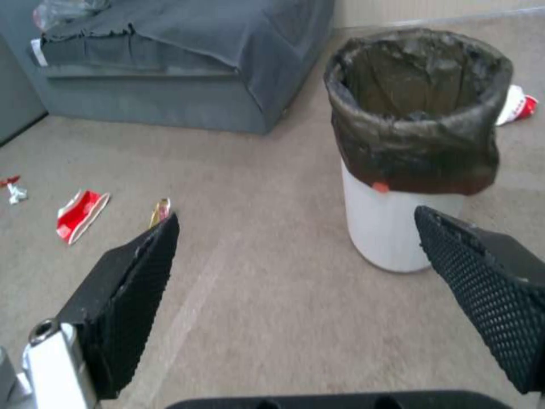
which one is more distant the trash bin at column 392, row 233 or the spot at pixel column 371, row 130 trash bin at column 392, row 233
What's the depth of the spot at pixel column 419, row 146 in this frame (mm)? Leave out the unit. 362
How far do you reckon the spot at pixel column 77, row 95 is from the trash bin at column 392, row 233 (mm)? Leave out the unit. 1504
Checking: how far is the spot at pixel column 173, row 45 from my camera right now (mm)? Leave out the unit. 850
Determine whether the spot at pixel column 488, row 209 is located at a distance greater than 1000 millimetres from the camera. no
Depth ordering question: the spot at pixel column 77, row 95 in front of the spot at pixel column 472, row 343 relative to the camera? no
